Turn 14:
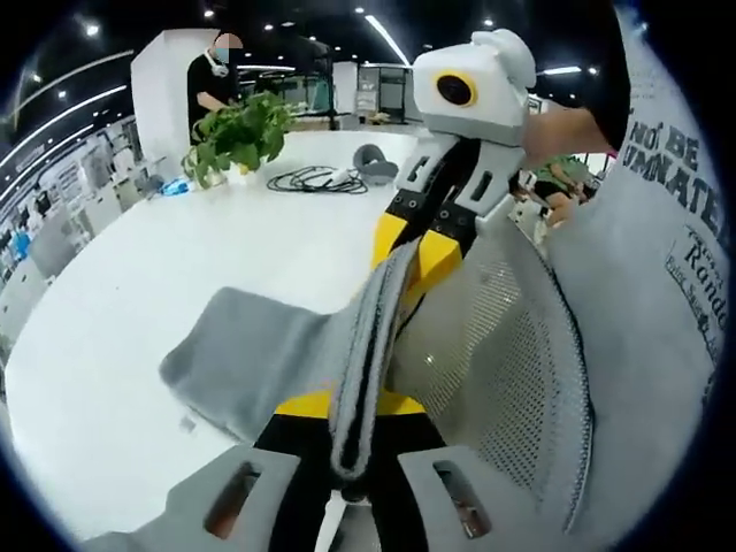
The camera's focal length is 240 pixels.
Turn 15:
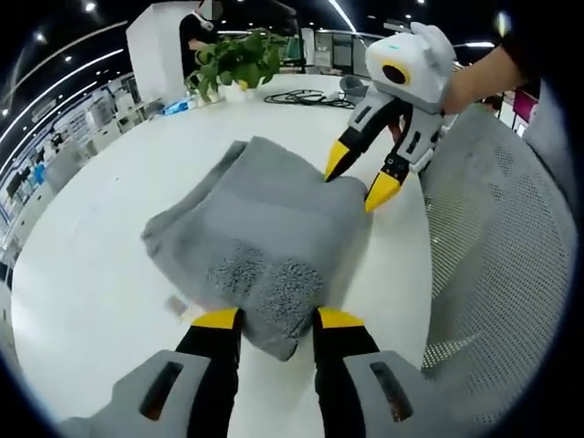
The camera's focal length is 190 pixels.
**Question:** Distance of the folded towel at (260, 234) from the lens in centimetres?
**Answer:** roughly 15.0 centimeters

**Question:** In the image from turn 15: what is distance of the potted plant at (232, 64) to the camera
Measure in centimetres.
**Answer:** roughly 46.6 centimeters

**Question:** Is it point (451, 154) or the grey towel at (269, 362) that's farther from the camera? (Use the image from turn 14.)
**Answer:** the grey towel at (269, 362)

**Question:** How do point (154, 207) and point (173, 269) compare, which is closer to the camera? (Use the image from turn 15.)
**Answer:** point (173, 269)

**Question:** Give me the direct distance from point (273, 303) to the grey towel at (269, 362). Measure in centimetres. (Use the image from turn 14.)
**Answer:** roughly 9.2 centimeters

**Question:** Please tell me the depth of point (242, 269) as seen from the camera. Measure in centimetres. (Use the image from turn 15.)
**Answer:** roughly 12.5 centimeters

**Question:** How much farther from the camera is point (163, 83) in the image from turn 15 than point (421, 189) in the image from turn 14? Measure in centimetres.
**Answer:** 179.1 centimeters

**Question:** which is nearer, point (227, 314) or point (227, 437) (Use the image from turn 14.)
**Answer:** point (227, 437)

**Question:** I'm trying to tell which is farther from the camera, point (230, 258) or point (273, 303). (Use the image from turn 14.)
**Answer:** point (230, 258)

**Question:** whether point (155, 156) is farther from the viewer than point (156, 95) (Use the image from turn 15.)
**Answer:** no

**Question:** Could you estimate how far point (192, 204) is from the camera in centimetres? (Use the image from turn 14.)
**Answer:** roughly 63.2 centimeters

